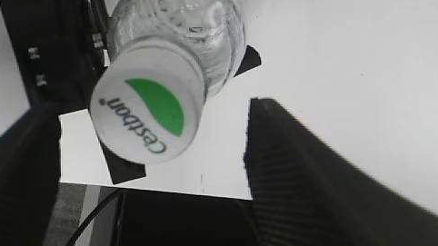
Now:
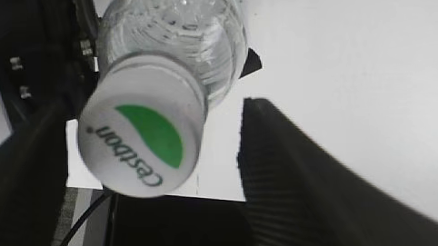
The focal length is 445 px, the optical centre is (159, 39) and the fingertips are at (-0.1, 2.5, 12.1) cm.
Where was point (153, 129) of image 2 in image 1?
[158, 101]
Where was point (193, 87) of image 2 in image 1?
[194, 66]
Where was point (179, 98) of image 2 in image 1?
[181, 73]
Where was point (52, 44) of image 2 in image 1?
[66, 36]
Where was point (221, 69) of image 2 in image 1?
[221, 65]
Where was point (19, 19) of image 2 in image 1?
[37, 12]
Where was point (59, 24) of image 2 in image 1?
[73, 19]
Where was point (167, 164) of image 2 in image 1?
[170, 133]
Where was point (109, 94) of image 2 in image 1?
[119, 70]
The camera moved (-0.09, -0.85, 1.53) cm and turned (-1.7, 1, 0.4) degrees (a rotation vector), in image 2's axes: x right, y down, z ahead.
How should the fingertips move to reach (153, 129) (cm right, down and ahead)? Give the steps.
Match in image 1: (158, 101)
Lens distortion: small
Without the rotation = (158, 101) rotated by (1.7, -1, -0.4) degrees = (151, 88)
Disparity in y = 88 - 129 = -41 px
Pixels from centre = 88 - 39 = 49 px
Depth = (focal length * move down - pixels from centre * move ahead) / disparity = (445 * (-0.85) - 49 * 1.53) / (-41) = (-378.25 - 74.97) / (-41) = -453.22 / (-41) = 11.1 cm
Right of the camera = (x - centre x) * depth / focal length = (153 - 159) * 11.1 / 445 = -0.1 cm
Down from the camera = (y - centre y) * depth / focal length = (129 - 39) * 11.1 / 445 = 2.2 cm
Offset = (right, down, depth) - fingertips = (-0.1, 2.2, 11.1) - (-0.1, 2.5, 12.1) = (0.0, -0.3, -1.0) cm
Is that point where the fingertips would close? yes
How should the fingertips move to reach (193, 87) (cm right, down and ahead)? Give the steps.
Match in image 1: (194, 66)
Lens distortion: small
Without the rotation = (194, 66) rotated by (1.7, -1, -0.4) degrees = (186, 53)
Disparity in y = 53 - 87 = -34 px
Pixels from centre = 53 - 39 = 14 px
Depth = (focal length * move down - pixels from centre * move ahead) / disparity = (445 * (-0.85) - 14 * 1.53) / (-34) = (-378.25 - 21.42) / (-34) = -399.67 / (-34) = 11.8 cm
Right of the camera = (x - centre x) * depth / focal length = (193 - 159) * 11.8 / 445 = 0.9 cm
Down from the camera = (y - centre y) * depth / focal length = (87 - 39) * 11.8 / 445 = 1.3 cm
Offset = (right, down, depth) - fingertips = (0.9, 1.3, 11.8) - (-0.1, 2.5, 12.1) = (1.0, -1.2, -0.3) cm
Is that point where the fingertips would close? maybe
